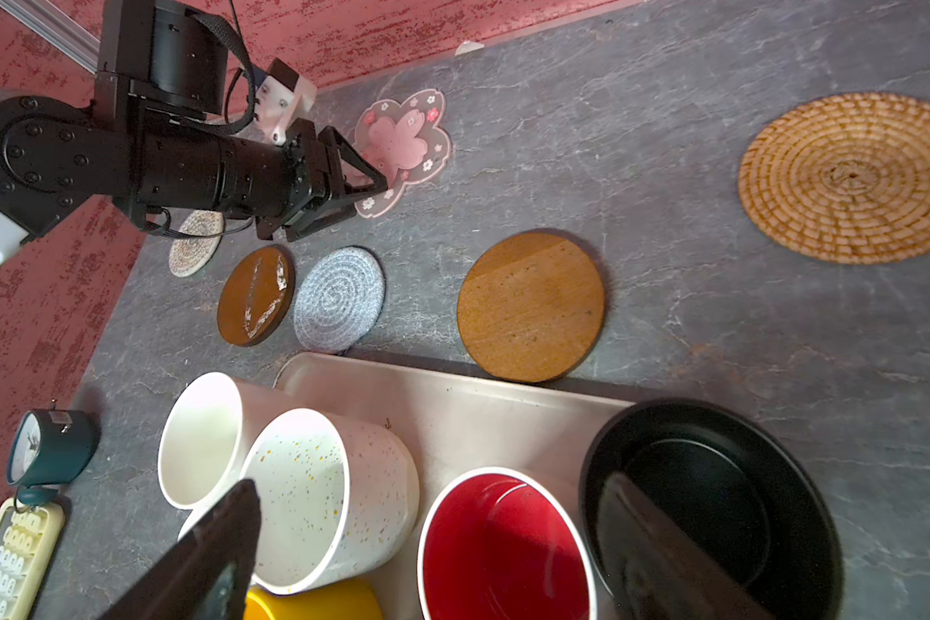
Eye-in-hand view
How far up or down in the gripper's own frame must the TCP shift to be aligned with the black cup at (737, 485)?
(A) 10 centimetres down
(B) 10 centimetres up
(A) 10 centimetres down
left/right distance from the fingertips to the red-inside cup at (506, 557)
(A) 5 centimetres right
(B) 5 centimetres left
(A) 5 centimetres right
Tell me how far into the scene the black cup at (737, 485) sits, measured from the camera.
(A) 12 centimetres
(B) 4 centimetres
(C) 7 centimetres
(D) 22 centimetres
(D) 22 centimetres
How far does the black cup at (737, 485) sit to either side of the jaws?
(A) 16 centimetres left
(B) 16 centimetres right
(B) 16 centimetres right
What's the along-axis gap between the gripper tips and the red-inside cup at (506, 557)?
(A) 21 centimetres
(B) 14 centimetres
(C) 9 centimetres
(C) 9 centimetres
